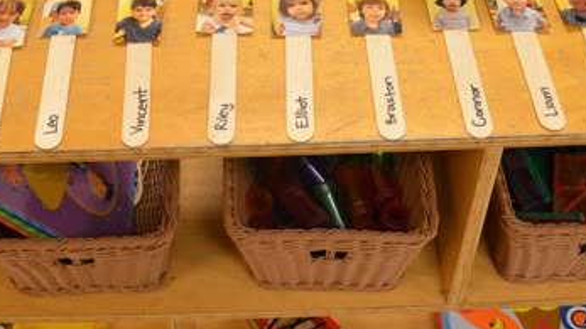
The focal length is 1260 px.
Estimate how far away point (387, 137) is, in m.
1.116
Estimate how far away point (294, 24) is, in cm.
120.9
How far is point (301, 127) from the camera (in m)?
1.125
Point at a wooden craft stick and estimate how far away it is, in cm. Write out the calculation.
Pixel: (54, 91)
Edges: (46, 149), (65, 34)
Apparent size = sqrt((65 - 46)^2 + (149 - 34)^2) = 117 px
Physical size ≈ 10.8 cm
Distance = focal length * physical size / apparent size = 1260 * 10.8 / 117 = 116.3 cm
